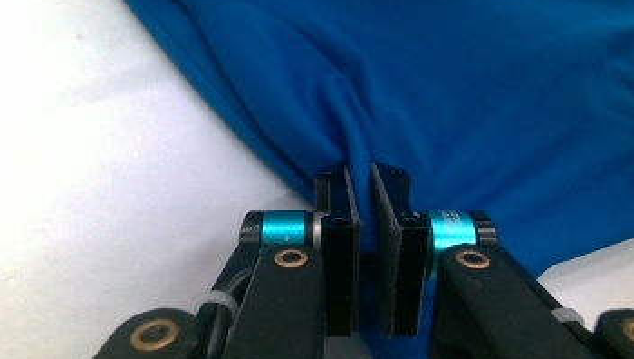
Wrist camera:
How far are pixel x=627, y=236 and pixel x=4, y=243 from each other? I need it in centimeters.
approx. 21.7 centimeters

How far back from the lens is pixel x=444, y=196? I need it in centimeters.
approx. 13.2 centimeters

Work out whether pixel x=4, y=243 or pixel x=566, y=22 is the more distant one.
pixel x=566, y=22

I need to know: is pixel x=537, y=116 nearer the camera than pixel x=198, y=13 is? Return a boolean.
false

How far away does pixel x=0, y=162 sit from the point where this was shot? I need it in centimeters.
approx. 10.2 centimeters

